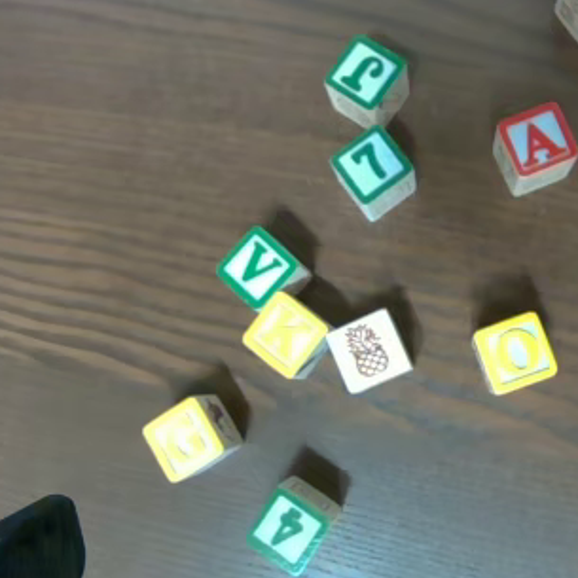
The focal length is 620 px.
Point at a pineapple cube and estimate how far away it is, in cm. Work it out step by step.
Location: (368, 353)
Edges: (335, 365), (400, 337)
Span in pixels = √((400 − 335)² + (365 − 337)²) = 71 px
Real span ≈ 3.2 cm
Distance = focal length × real span / span in pixels = 620 × 3.2 / 71 = 27.9 cm
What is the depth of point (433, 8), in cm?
32.6
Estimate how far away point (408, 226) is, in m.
0.314
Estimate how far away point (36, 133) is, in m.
0.345
